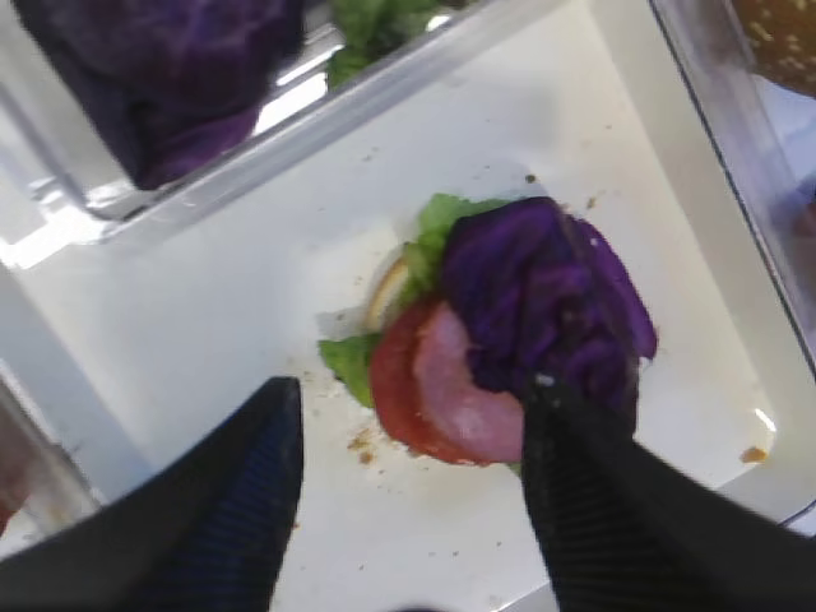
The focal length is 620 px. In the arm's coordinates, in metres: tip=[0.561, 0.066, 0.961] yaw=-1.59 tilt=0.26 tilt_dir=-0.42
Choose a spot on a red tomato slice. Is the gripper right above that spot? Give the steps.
Red tomato slice: pixel (398, 402)
Where the gripper would land: (379, 317)
Error right in the image: about 0.005 m
Error up in the image: about -0.026 m
Image right, in the arm's axes = (cos(yaw), sin(yaw)) = (cos(-1.59), sin(-1.59)) = (-0.019, -1.000)
Image up, in the arm's axes = (-sin(yaw), cos(yaw)) = (1.000, -0.019)
Move = error right * image right + error up * image up = 0.005 * (-0.019, -1.000) + (-0.026) * (1.000, -0.019) = (-0.026, -0.005) m
New position = tip + move = (0.561, 0.066) + (-0.026, -0.005) = (0.535, 0.061) m
Length of the move = sqrt((-0.026)^2 + (-0.005)^2) = 0.026 m
Lined up (within 0.02 m)? 0.026 >= 0.02, so no
